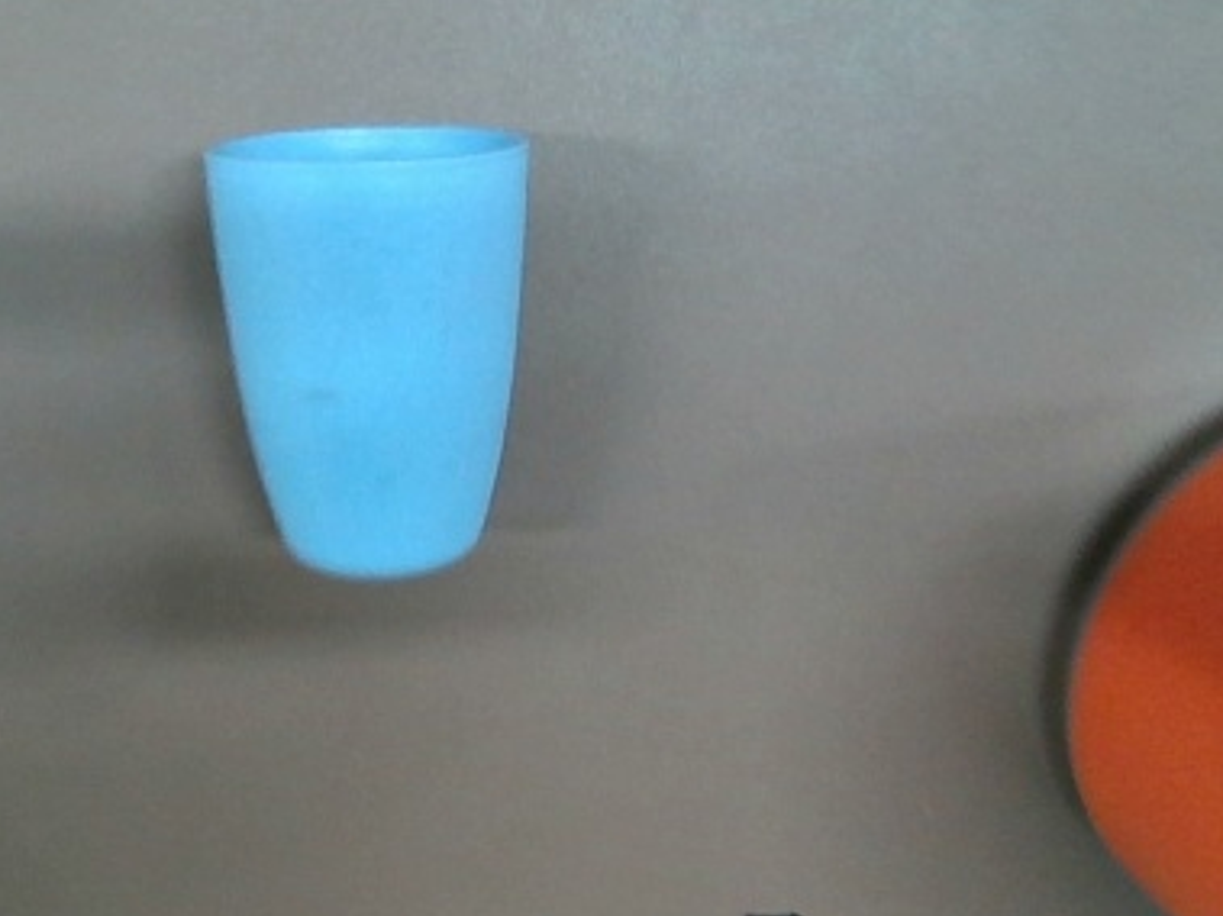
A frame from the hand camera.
**Question:** Sanity check: how long is the small light-blue tapered cup really?
**Answer:** Approximately 11.6 cm.

**Question:** Is the small light-blue tapered cup small enough across to fit a 10 cm opening? True or false?
**Answer:** True.

